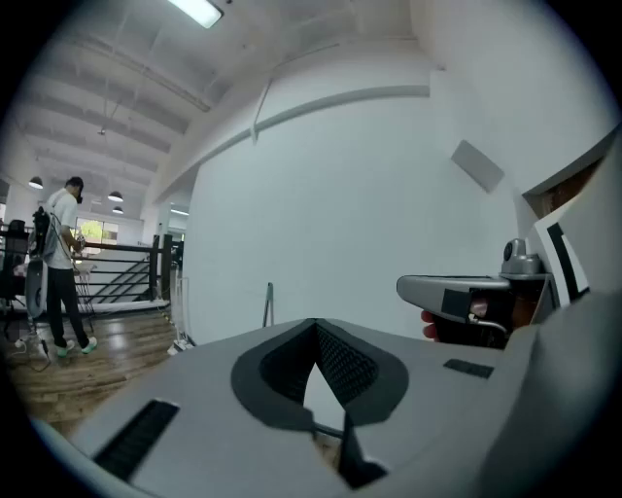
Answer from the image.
The camera's distance to pixel column 206, row 127 is greater than its distance to the mop handle seen at column 270, row 303 by 61.3 centimetres.
Pixel column 258, row 281 is at a depth of 79.0 centimetres.
The camera is separated from pixel column 223, row 169 by 107.2 centimetres.
Seen from the camera, pixel column 247, row 210 lies at a depth of 87.7 centimetres.
